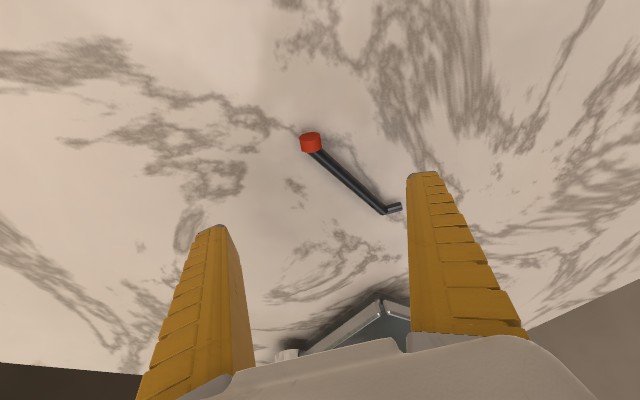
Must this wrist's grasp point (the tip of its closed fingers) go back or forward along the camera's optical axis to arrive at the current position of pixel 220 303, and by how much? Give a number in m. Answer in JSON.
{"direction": "back", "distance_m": 0.078}

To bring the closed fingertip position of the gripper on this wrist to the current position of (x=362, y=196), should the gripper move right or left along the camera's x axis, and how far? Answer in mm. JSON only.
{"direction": "right", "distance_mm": 42}

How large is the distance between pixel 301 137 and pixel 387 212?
0.123m

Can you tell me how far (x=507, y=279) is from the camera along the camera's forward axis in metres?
0.394

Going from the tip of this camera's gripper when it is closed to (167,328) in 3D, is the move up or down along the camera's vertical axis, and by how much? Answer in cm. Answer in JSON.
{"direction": "down", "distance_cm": 3.1}

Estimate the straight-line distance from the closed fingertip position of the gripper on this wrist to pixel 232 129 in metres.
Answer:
0.102

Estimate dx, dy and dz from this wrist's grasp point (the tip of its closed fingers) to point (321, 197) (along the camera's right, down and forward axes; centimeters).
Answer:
(0.2, -1.4, 8.1)

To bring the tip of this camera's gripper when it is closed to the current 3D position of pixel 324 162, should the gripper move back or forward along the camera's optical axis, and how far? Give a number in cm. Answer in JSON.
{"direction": "forward", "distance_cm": 4.1}

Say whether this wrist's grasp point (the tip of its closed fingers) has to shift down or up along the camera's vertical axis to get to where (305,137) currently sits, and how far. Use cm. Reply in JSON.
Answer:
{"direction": "up", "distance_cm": 6.3}

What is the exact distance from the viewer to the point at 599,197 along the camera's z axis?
11.73 inches

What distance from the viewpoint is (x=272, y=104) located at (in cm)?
18.9

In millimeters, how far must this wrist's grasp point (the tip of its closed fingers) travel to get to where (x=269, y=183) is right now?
84

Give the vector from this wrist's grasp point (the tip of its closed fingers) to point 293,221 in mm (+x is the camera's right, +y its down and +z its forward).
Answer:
(-28, 11, 97)

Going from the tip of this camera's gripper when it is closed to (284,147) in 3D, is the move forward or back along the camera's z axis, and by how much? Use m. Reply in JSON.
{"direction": "forward", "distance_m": 0.043}

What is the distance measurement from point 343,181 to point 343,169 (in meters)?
0.012

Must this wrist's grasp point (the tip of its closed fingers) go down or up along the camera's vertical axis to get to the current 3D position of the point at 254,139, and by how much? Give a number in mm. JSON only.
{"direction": "up", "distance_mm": 62}

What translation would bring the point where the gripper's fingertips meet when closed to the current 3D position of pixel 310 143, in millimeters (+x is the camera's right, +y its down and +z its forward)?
(-7, -56, 25)

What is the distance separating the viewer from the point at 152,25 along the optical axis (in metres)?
0.152

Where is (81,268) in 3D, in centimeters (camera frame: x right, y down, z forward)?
(-26.5, 7.6, 27.1)
